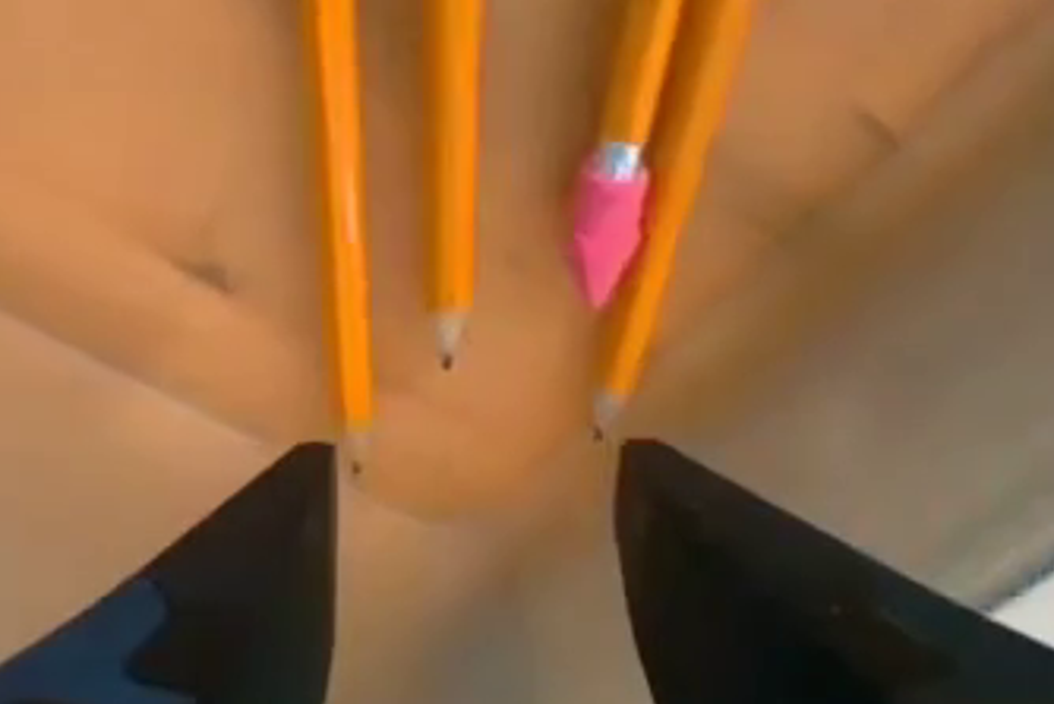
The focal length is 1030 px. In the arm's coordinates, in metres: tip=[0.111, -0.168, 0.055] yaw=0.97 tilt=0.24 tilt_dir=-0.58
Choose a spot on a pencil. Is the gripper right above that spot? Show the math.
Pencil: pixel (727, 26)
Spot straight below the gripper: (457, 197)
Offset right in the picture ≈ 0.037 m
Offset up in the picture ≈ 0.028 m
Picture right, in the arm's axes = (cos(yaw), sin(yaw)) = (cos(0.97), sin(0.97)) = (0.565, 0.825)
Picture up, in the arm's axes = (-sin(yaw), cos(yaw)) = (-0.825, 0.565)
Move = offset right · picture right + offset up · picture up = 0.037 · (0.565, 0.825) + 0.028 · (-0.825, 0.565) = (-0.002, 0.046) m
Target = tip + move = (0.111, -0.168) + (-0.002, 0.046) = (0.109, -0.122) m
Length of the move = √((-0.002)² + 0.046²) = 0.046 m
Lined up (within 0.02 m)? 0.046 ≥ 0.02, so no
